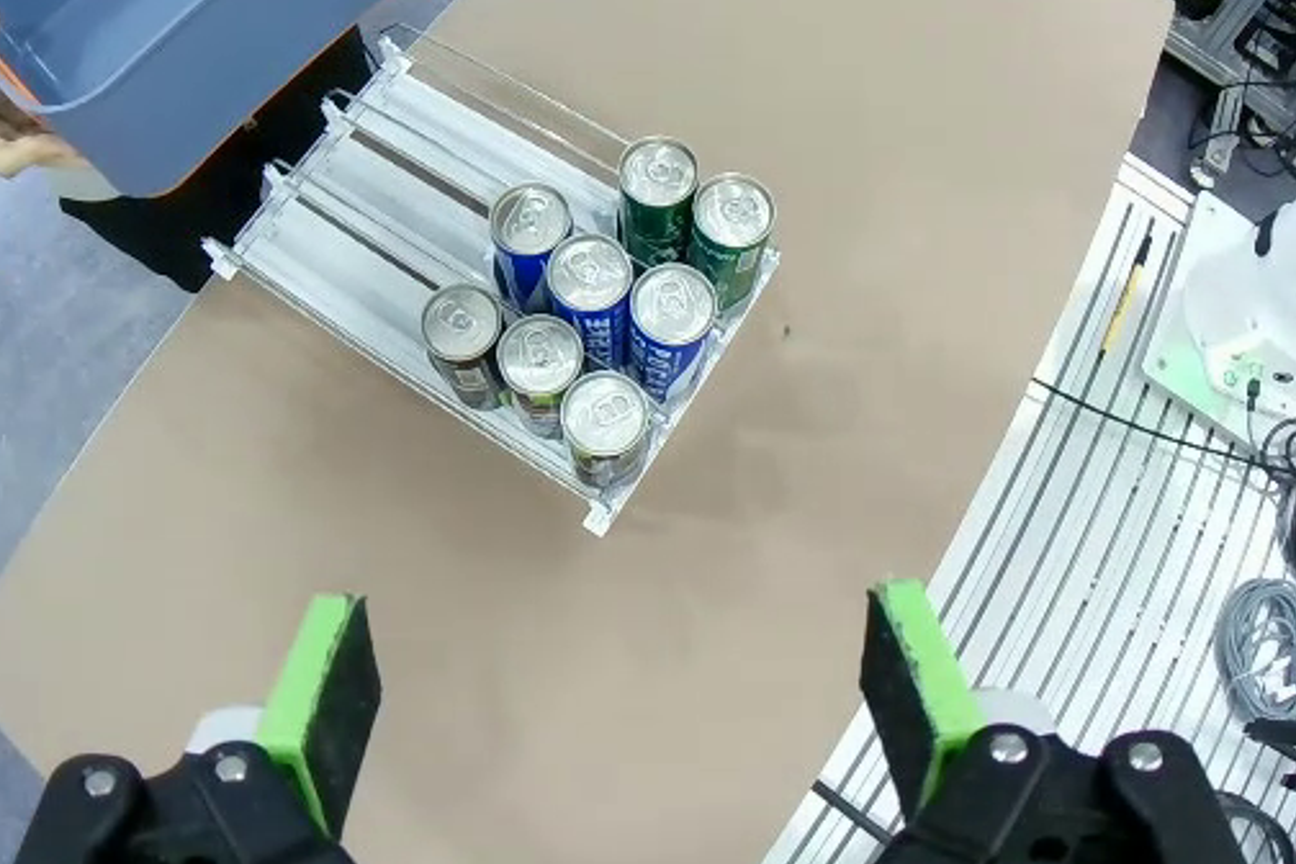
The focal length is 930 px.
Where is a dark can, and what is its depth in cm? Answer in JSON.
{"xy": [541, 351], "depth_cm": 55.2}
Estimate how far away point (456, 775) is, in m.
0.58
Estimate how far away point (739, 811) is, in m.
0.57
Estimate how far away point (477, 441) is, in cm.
66.0
